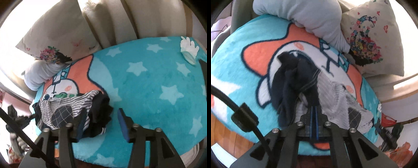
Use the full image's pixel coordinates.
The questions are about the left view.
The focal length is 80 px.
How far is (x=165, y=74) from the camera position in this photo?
0.539 feet

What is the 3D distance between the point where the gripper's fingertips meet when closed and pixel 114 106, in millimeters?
72

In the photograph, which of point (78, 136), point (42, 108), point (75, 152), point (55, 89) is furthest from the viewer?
point (55, 89)

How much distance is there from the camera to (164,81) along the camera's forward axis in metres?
0.159

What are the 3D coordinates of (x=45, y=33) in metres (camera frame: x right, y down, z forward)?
(-0.187, -0.182, 0.159)

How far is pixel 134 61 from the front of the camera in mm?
226

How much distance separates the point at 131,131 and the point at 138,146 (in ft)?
0.073

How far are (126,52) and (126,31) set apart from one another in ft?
0.323

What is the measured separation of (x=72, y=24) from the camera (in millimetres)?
171

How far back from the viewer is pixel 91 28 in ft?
0.777

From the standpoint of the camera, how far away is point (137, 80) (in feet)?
0.646

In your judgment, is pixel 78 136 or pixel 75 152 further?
pixel 75 152

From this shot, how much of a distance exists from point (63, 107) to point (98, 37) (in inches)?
11.91

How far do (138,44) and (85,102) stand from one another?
0.277 metres

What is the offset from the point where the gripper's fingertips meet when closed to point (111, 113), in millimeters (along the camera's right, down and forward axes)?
(20, 26, 60)

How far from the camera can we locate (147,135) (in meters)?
0.062

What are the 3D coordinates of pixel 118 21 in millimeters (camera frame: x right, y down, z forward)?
(56, -242, 204)

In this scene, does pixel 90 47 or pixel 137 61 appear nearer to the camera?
pixel 137 61

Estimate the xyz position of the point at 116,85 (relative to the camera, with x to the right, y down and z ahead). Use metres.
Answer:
(0.039, -0.008, 0.218)

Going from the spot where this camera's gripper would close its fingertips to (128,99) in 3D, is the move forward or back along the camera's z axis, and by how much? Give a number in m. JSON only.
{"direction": "forward", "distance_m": 0.058}

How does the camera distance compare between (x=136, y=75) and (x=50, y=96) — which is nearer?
(x=136, y=75)

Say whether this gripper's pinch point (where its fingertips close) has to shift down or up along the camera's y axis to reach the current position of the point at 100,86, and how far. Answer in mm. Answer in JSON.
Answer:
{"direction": "up", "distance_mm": 43}

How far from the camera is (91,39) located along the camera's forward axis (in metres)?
0.268

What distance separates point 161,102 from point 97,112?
0.477 feet

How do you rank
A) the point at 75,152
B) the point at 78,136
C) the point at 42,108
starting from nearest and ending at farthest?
the point at 78,136
the point at 75,152
the point at 42,108

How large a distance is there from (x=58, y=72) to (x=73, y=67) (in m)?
0.142

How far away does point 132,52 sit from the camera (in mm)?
243
